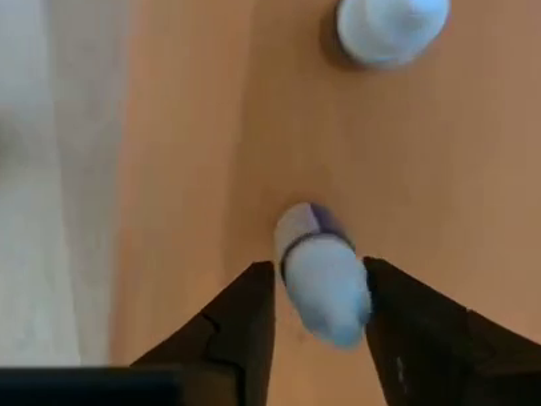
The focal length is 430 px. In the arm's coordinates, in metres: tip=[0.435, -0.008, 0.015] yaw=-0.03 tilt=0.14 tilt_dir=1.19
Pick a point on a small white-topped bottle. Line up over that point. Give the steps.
Small white-topped bottle: at (320, 274)
Going straight down, the gripper lands at: (314, 270)
Offset right in the picture ≈ -0.001 m
Offset up in the picture ≈ 0.007 m
Picture right, in the arm's axes = (cos(yaw), sin(yaw)) = (cos(-0.03), sin(-0.03)) = (1.000, -0.030)
Picture up, in the arm's axes = (-sin(yaw), cos(yaw)) = (0.030, 1.000)
Move = offset right × picture right + offset up × picture up = -0.001 × (1.000, -0.030) + 0.007 × (0.030, 1.000) = (-0.001, 0.007) m
Goal = tip + move = (0.435, -0.008) + (-0.001, 0.007) = (0.434, -0.001) m
Distance to move = √((-0.001)² + 0.007²) = 0.007 m
Lined up to begin with (within 0.02 m)? 0.007 < 0.02, so yes
